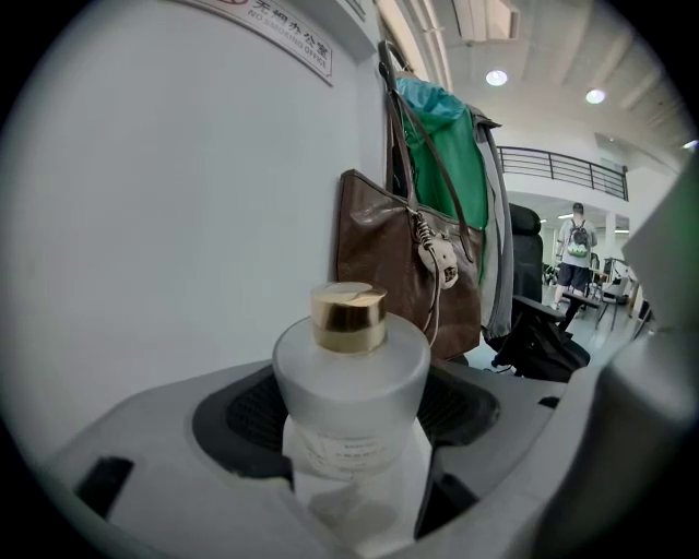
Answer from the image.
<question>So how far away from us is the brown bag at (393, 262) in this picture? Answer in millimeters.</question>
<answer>211 millimeters</answer>
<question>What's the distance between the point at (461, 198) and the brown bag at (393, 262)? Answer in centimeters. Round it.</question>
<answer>32 centimeters</answer>
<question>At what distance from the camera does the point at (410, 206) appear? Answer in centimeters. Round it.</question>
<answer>22 centimeters</answer>
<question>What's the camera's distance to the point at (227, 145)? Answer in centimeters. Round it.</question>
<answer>9 centimeters</answer>
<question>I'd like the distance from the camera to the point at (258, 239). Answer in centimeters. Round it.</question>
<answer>13 centimeters</answer>
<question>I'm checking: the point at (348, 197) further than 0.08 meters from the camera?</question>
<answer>Yes</answer>
